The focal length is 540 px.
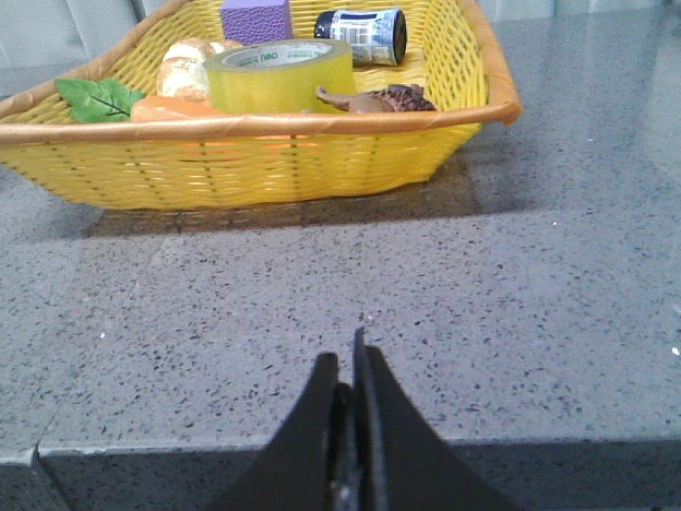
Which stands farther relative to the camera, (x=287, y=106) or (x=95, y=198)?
(x=287, y=106)

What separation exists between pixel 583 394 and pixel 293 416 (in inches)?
5.42

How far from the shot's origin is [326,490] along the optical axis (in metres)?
0.07

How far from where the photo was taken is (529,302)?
0.751 feet

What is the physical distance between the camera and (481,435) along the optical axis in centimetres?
17.8

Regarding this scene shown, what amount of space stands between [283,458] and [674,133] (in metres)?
0.38

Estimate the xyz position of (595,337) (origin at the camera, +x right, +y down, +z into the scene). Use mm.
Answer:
(98, 32, 209)

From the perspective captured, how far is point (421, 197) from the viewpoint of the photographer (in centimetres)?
31.5

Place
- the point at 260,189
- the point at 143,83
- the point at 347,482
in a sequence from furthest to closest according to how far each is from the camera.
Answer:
the point at 143,83 → the point at 260,189 → the point at 347,482

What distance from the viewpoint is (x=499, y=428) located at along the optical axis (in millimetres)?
179

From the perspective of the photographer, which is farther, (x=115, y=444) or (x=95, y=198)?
(x=95, y=198)

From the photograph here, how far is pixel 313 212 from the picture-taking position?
31.3 centimetres

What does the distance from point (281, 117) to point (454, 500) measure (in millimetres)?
225

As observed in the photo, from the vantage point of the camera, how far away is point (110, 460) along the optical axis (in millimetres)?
189

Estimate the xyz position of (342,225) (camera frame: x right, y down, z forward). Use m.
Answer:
(0.001, -0.017, 0.297)

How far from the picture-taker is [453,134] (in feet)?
0.89

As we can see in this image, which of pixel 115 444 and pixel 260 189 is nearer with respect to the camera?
pixel 115 444

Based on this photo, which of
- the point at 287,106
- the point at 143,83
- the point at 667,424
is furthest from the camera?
the point at 143,83

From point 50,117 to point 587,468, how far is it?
0.35m

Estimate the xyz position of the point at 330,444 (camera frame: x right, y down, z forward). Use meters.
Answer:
(-0.002, 0.028, 0.079)

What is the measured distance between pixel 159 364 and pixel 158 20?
406 millimetres

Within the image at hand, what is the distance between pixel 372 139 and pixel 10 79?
0.62 m

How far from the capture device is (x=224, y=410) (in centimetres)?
19.7
